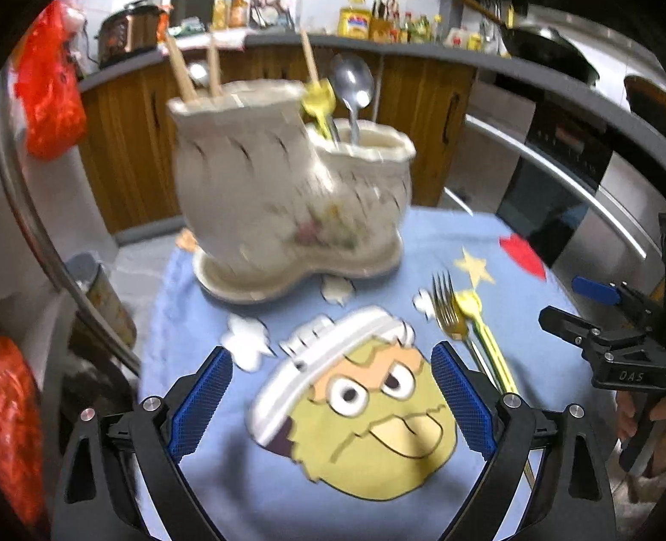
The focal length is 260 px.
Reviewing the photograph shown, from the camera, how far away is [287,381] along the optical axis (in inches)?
6.40

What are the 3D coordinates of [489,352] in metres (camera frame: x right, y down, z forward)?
(0.130, 0.067, 0.182)

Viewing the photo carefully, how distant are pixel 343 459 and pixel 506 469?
117 millimetres

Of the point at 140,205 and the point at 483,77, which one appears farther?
the point at 140,205

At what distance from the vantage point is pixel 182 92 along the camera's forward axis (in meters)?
0.115

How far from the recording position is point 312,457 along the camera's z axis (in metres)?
0.128

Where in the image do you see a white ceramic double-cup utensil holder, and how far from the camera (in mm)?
[290,199], 149 mm

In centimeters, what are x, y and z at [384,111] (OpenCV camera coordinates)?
(20.0, -61.5, 87.1)

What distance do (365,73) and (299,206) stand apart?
15.0 centimetres

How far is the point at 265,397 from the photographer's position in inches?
6.01

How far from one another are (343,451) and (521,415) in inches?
4.46

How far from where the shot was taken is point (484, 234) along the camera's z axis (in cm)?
30.6

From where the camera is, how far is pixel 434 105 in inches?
24.50

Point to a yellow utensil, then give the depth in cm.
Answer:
(320, 105), 17.2 cm

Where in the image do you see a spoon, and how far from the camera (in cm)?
(354, 88), 18.6 cm

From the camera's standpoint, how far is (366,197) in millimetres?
166

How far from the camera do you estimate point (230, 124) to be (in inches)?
4.22

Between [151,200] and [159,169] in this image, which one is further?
[151,200]

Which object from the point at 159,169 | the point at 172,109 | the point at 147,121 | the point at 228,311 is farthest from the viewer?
the point at 159,169
